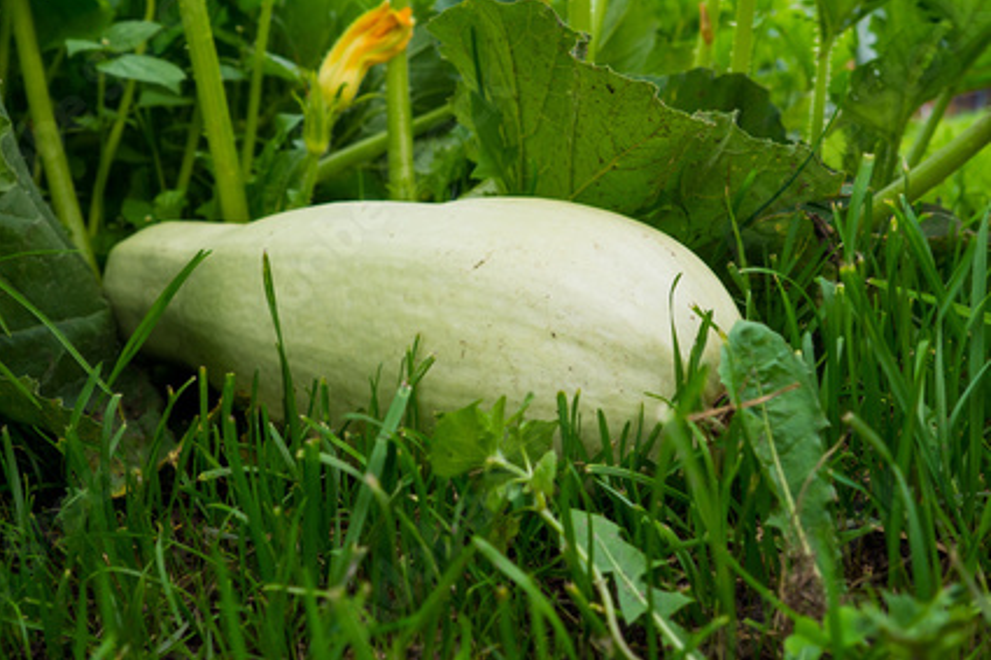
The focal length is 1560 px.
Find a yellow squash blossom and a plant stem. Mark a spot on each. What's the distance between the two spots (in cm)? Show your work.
Yellow squash blossom: at (353, 68), depth ≈ 85.5 cm
Plant stem: at (45, 117), depth ≈ 91.7 cm
Gap in the image plane ≈ 18.4 cm
Depth gap = 91.7 - 85.5 = 6.2 cm
Straight-line distance = √(gap in the image plane² + depth gap²) = √(18.4² + 6.2²) = 19.4 cm
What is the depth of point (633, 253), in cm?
73.0
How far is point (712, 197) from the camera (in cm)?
78.9
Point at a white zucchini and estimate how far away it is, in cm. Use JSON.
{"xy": [432, 292], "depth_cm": 72.8}
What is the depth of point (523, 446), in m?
0.651
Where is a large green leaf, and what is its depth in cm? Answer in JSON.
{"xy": [612, 129], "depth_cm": 76.5}
